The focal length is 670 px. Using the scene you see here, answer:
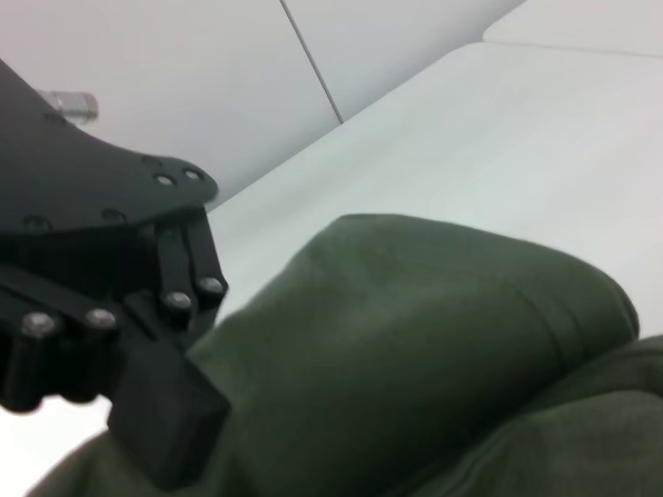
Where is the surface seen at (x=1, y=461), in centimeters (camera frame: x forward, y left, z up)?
(47.8, 23.2, -15.0)

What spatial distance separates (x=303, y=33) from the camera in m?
0.686

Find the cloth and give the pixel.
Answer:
(421, 345)

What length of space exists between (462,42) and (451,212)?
13.94 inches

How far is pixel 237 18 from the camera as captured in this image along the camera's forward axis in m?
0.658

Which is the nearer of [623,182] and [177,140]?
[623,182]

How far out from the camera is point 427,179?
1.676ft

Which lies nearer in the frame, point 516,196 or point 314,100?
point 516,196

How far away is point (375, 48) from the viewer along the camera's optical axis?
71.9 centimetres

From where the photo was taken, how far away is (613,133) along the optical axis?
441 millimetres

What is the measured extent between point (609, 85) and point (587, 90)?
0.015m

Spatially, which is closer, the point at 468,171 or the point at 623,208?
the point at 623,208

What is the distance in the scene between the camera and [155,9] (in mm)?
629

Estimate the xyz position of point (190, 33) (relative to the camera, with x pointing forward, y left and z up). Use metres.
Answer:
(0.648, 0.133, 0.203)

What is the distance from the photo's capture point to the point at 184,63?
2.152 ft

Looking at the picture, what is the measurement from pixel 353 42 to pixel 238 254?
280mm

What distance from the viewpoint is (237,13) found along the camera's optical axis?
657 millimetres

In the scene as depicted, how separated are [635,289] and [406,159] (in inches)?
10.51
